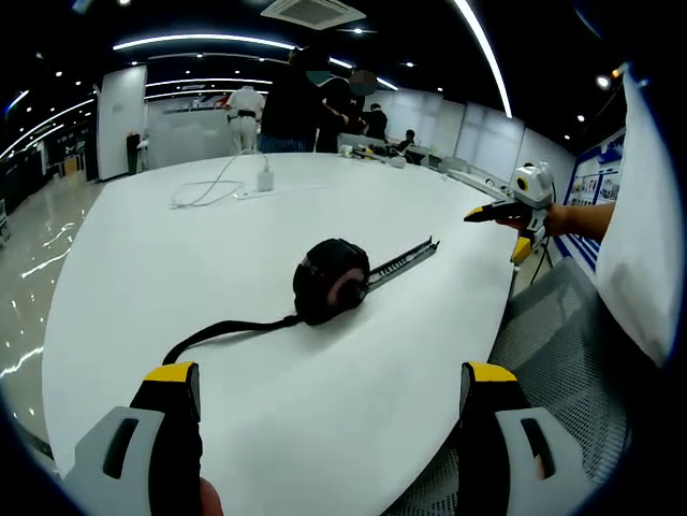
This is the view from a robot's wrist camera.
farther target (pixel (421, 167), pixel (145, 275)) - pixel (421, 167)
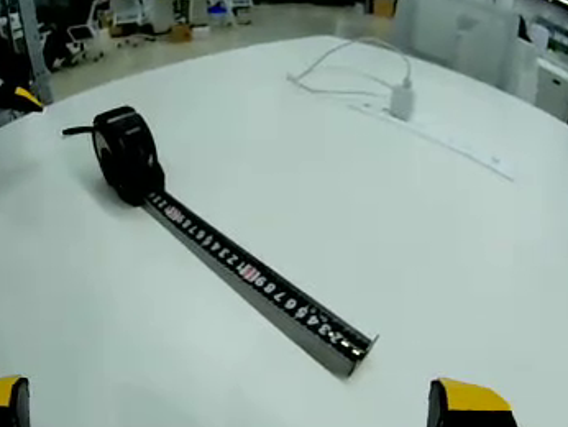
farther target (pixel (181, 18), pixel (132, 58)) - pixel (181, 18)
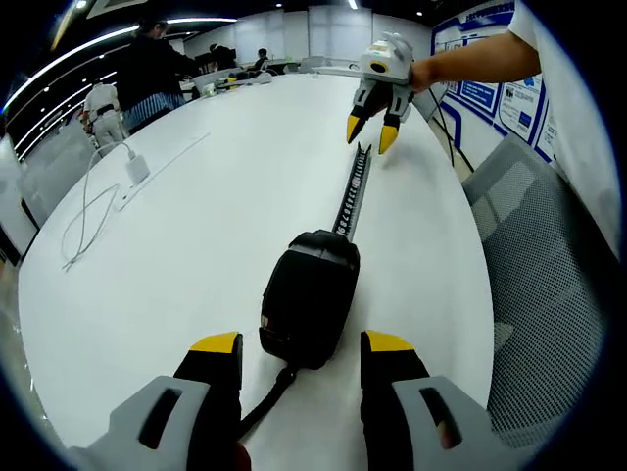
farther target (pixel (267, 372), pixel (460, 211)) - pixel (460, 211)
